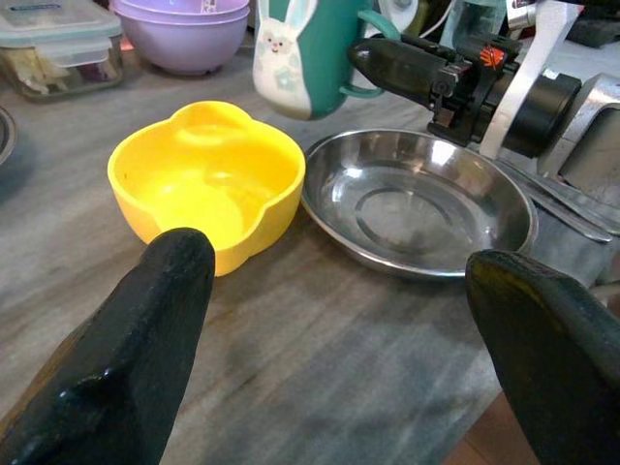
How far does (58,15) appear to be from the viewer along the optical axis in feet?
1.216

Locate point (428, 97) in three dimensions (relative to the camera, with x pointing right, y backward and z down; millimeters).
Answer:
(70, -238, -81)

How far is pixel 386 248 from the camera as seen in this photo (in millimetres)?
267

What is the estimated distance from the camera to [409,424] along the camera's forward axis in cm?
18.6

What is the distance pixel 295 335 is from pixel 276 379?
1.05 inches

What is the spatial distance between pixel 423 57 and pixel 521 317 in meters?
0.198

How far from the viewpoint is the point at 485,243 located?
0.277 metres

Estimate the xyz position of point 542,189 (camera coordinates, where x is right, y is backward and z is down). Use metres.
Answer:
(0.201, -0.345, -0.037)

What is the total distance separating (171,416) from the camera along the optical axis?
77 mm

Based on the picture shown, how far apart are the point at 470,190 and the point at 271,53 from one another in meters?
0.181

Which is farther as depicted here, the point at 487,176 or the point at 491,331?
the point at 487,176

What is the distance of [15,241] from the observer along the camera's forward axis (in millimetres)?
240

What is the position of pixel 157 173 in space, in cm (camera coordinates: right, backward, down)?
(-9.9, -25.2, -3.7)

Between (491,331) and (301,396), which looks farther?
(301,396)

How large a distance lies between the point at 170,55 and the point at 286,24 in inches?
8.11

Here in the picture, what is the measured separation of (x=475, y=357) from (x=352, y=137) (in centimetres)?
18.2

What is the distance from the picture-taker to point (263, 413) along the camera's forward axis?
18.3 centimetres

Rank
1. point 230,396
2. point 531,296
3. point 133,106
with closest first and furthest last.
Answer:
point 531,296 < point 230,396 < point 133,106

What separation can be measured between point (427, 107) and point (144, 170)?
18.0 cm

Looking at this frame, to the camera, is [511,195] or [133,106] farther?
[133,106]

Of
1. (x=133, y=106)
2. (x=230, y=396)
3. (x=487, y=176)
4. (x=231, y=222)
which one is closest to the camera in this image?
(x=230, y=396)

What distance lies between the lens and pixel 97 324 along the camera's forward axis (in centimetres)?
6.2

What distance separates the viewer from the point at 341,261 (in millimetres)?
257
